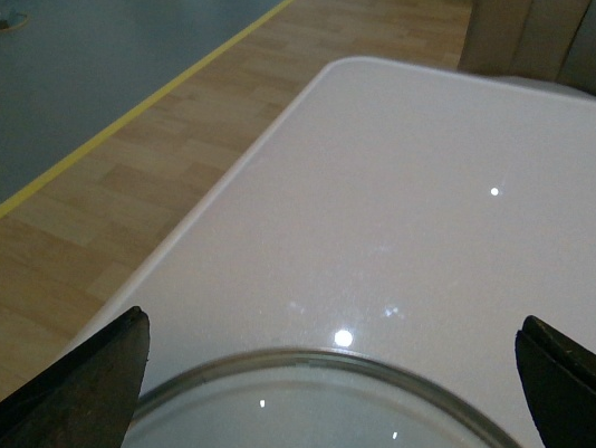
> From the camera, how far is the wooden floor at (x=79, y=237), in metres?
1.375 metres
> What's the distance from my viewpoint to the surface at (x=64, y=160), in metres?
1.653 metres
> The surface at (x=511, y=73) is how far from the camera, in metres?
1.154 metres
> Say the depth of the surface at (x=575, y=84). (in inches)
43.7 inches
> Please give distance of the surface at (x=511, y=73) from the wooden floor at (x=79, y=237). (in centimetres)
132.2 centimetres
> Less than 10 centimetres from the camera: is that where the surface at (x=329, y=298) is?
No
